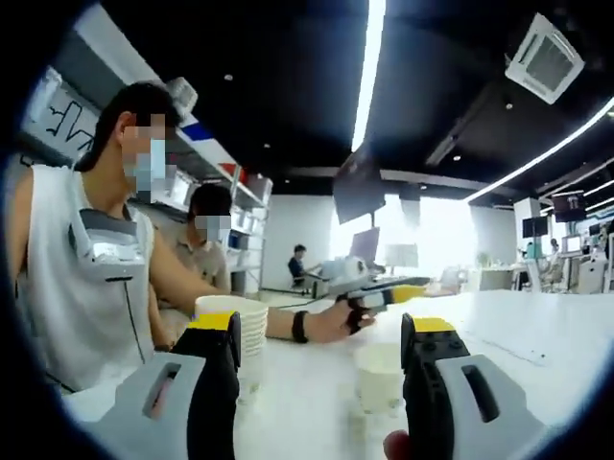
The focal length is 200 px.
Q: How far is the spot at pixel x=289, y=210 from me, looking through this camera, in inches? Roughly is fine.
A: 208 inches.
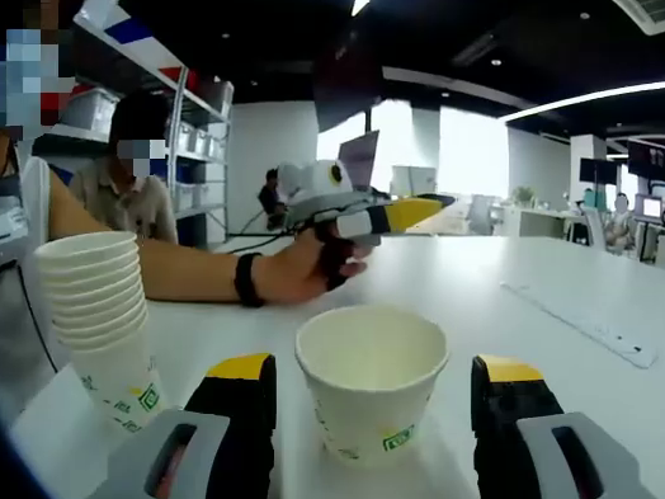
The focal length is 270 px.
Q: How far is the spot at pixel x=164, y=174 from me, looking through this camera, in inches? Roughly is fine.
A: 80 inches.
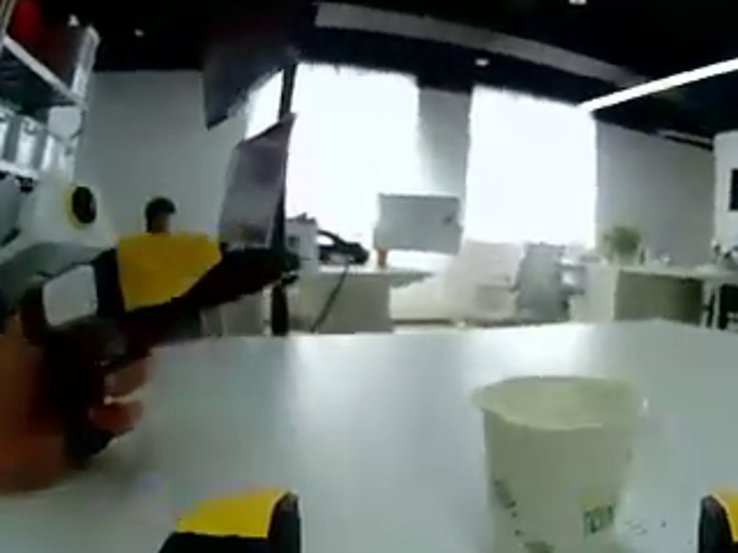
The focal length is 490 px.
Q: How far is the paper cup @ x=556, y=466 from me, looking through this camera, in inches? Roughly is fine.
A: 6 inches.
